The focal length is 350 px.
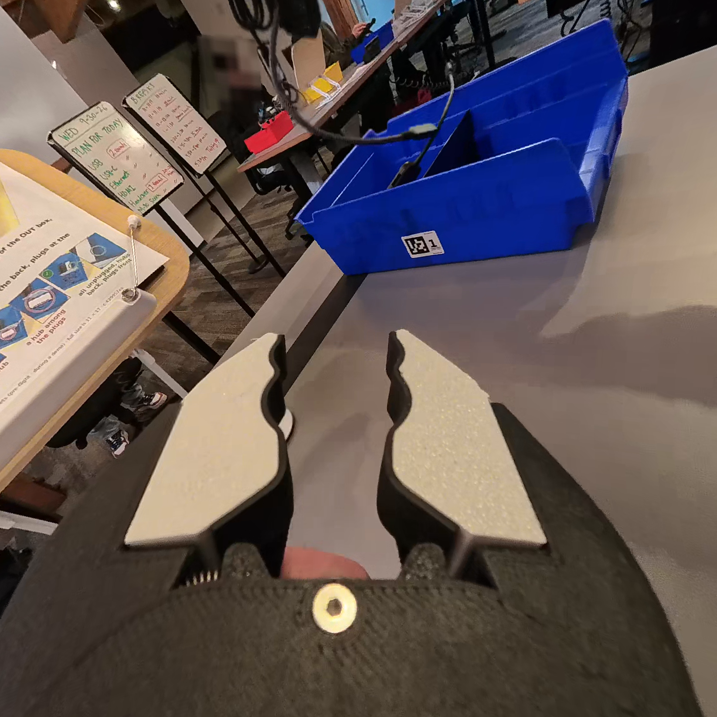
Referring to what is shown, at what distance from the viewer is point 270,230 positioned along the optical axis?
3.637m

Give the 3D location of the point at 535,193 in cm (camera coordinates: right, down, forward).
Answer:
(13.7, -13.0, 28.7)

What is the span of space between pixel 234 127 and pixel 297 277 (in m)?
2.759

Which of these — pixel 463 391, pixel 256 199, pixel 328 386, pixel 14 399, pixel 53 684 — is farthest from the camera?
pixel 256 199

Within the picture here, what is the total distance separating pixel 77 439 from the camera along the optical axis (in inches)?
54.30

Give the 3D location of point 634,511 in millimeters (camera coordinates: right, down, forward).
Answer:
(138, 77, 184)

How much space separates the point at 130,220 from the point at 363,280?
0.861 ft

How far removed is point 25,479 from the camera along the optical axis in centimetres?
194.1

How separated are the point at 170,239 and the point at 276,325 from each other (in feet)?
0.681

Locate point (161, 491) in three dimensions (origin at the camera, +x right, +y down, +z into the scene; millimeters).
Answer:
(-39, 26, 67)

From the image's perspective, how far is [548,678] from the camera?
1.71 inches

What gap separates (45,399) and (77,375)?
0.024m

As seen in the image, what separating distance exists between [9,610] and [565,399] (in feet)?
0.870

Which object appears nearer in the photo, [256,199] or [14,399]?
[14,399]

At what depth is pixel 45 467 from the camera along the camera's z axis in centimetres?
247.5

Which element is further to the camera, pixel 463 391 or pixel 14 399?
pixel 14 399

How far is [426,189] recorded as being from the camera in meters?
0.317

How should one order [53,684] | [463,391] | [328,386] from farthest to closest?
1. [328,386]
2. [463,391]
3. [53,684]

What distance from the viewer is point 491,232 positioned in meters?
0.334

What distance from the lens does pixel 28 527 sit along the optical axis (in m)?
0.242

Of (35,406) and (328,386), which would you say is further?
(328,386)

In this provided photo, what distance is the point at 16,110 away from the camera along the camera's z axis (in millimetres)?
3090

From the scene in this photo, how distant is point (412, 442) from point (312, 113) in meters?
2.717
